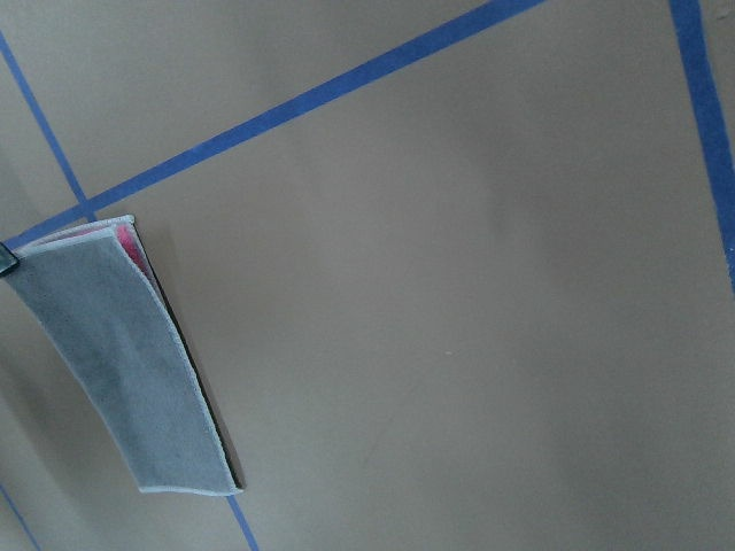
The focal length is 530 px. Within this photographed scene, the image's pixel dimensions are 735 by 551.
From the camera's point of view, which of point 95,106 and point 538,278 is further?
point 95,106

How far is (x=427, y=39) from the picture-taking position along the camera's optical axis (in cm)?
25.7

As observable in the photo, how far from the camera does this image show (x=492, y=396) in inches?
12.40

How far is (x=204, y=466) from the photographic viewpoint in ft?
1.487

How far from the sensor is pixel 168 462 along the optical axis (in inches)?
18.65

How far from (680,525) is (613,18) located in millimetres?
269

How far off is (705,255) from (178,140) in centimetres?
30.4

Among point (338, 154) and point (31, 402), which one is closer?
point (338, 154)

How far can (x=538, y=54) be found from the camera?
0.789 ft

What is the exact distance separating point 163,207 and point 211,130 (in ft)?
0.242

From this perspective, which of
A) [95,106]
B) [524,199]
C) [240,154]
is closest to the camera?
[524,199]

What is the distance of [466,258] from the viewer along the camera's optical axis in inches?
11.41

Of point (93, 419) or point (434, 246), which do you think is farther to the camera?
point (93, 419)

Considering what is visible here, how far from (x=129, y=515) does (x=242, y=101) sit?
45.0 cm

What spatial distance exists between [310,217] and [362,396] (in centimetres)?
12.6

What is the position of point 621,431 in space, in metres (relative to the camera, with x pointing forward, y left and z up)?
(0.289, -0.139, -0.086)

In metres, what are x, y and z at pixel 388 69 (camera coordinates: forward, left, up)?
(0.270, -0.011, 0.104)

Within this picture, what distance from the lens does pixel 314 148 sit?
304mm

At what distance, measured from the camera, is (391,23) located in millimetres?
262

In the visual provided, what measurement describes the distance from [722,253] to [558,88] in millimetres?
105

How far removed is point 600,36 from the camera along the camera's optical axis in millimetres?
228

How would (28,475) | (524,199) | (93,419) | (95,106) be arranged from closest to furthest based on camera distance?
(524,199)
(95,106)
(93,419)
(28,475)

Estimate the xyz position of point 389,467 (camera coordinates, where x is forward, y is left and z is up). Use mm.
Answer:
(369, -15, -135)
